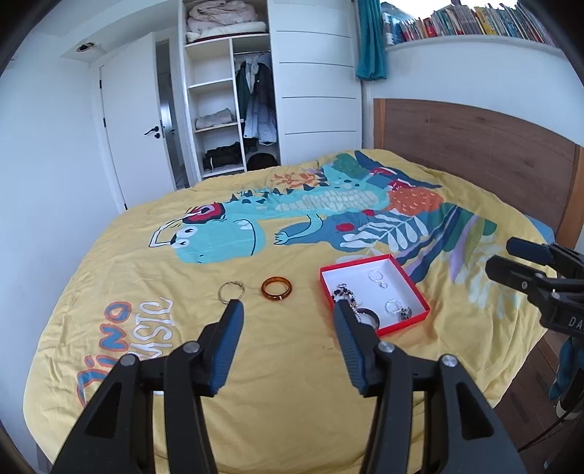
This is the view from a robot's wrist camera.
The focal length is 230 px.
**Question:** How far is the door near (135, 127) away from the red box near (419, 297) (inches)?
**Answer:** 92 inches

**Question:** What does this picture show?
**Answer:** Black gripper fingers are in view over a bed with a yellow dinosaur-print cover, where an open box holding bangles and other jewellery sits near two loose rings, with an open wardrobe and a white door behind.

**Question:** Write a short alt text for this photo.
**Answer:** A red-edged box of jewellery and two loose bangles lie on a bed with a yellow cartoon dinosaur cover.

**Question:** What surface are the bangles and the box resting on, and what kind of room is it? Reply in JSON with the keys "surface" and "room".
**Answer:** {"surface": "bed with a yellow dinosaur-print cover", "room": "bedroom"}

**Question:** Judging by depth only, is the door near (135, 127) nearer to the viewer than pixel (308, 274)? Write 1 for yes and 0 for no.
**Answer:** 0

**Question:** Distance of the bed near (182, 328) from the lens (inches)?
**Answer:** 18 inches

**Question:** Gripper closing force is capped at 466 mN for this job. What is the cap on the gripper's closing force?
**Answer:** 466 mN

